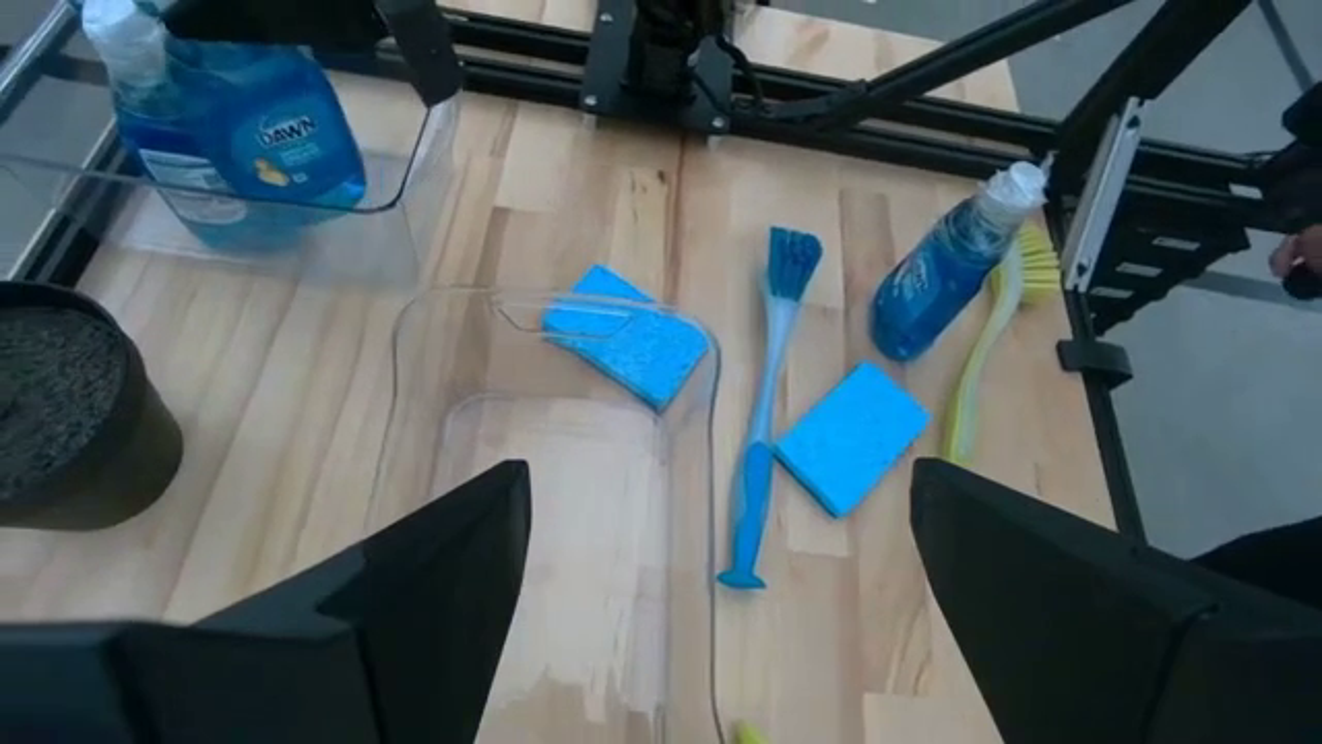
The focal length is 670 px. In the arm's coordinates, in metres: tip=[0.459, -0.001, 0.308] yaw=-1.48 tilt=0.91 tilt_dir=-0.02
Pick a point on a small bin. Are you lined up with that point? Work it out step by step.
Small bin: pixel (604, 678)
Going straight down, the gripper lands at: (608, 701)
Offset right in the image ≈ -0.003 m
Offset up in the image ≈ 0.011 m
Image right, in the arm's axes = (cos(yaw), sin(yaw)) = (cos(-1.48), sin(-1.48)) = (0.091, -0.996)
Image up, in the arm's axes = (-sin(yaw), cos(yaw)) = (0.996, 0.091)
Move = offset right × image right + offset up × image up = -0.003 × (0.091, -0.996) + 0.011 × (0.996, 0.091) = (0.011, 0.004) m
Target = tip + move = (0.459, -0.001) + (0.011, 0.004) = (0.470, 0.003) m
Distance to move = √(0.011² + 0.004²) = 0.012 m
Lined up (within 0.02 m)? 0.012 < 0.02, so yes
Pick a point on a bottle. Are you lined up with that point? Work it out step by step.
Bottle: pixel (930, 288)
Going straight down, the gripper lands at: (608, 701)
Offset right in the image ≈ 0.196 m
Offset up in the image ≈ 0.240 m
Image right, in the arm's axes = (cos(yaw), sin(yaw)) = (cos(-1.48), sin(-1.48)) = (0.091, -0.996)
Image up, in the arm's axes = (-sin(yaw), cos(yaw)) = (0.996, 0.091)
Move = offset right × image right + offset up × image up = 0.196 × (0.091, -0.996) + 0.240 × (0.996, 0.091) = (0.257, -0.173) m
Target = tip + move = (0.459, -0.001) + (0.257, -0.173) = (0.716, -0.174) m
Distance to move = √(0.257² + (-0.173)²) = 0.310 m
Lined up (within 0.02 m)? 0.310 ≥ 0.02, so no
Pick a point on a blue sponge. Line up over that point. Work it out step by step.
Blue sponge: pixel (864, 422)
Going straight down, the gripper lands at: (608, 701)
Offset right in the image ≈ 0.165 m
Offset up in the image ≈ 0.174 m
Image right, in the arm's axes = (cos(yaw), sin(yaw)) = (cos(-1.48), sin(-1.48)) = (0.091, -0.996)
Image up, in the arm's axes = (-sin(yaw), cos(yaw)) = (0.996, 0.091)
Move = offset right × image right + offset up × image up = 0.165 × (0.091, -0.996) + 0.174 × (0.996, 0.091) = (0.188, -0.149) m
Target = tip + move = (0.459, -0.001) + (0.188, -0.149) = (0.647, -0.150) m
Distance to move = √(0.188² + (-0.149)²) = 0.240 m
Lined up before moving (within 0.02 m)? 0.240 ≥ 0.02, so no
